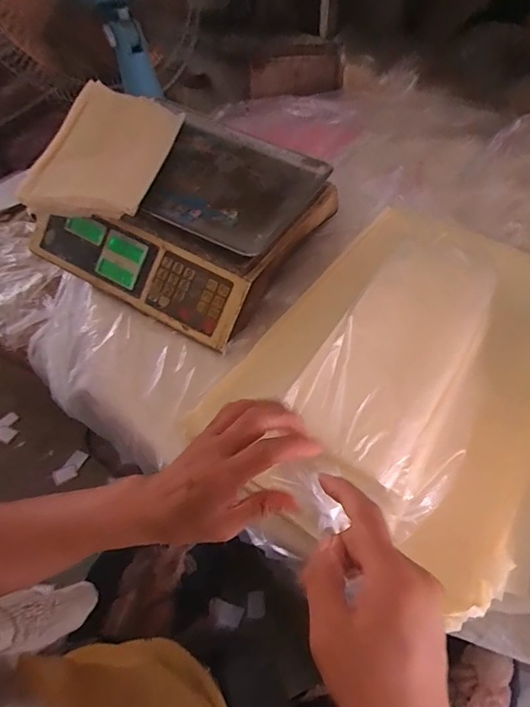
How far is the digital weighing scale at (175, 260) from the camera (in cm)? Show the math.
Edges: (35, 215), (245, 327)
True size: about 35.2 cm
Apparent size = sqrt((245 - 35)^2 + (327 - 215)^2) = 238 px
Focal length: about 420 px
Depth = focal length * true size / apparent size = 420 * 35.2 / 238 = 62.1 cm
